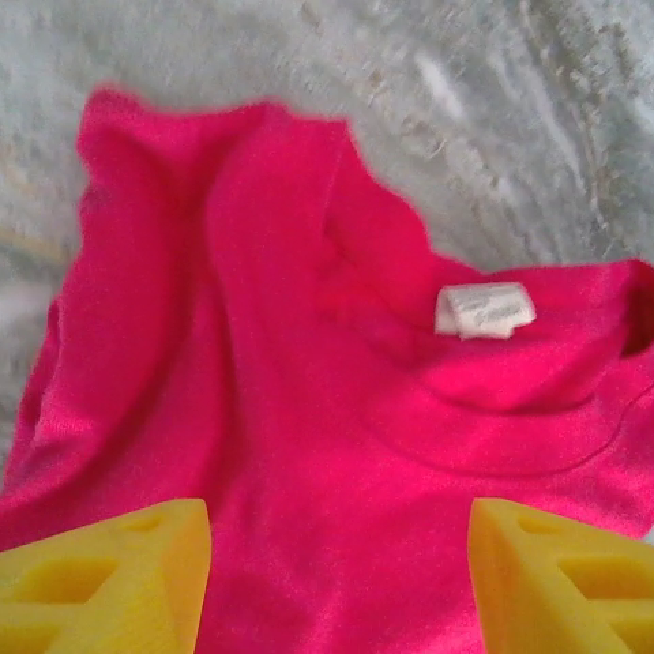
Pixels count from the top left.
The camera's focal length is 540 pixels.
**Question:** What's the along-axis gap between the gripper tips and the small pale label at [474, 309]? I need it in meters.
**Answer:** The small pale label at [474, 309]: 0.092 meters.

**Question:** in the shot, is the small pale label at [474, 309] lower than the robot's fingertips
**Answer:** No.

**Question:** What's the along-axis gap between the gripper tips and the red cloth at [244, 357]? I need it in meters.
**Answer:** The red cloth at [244, 357]: 0.059 meters.

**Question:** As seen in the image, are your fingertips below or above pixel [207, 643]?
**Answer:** The fingertips appear above pixel [207, 643] in the image.

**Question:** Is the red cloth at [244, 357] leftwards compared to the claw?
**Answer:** Yes.

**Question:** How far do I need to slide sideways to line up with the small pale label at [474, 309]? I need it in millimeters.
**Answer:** Close to 45 millimeters right.

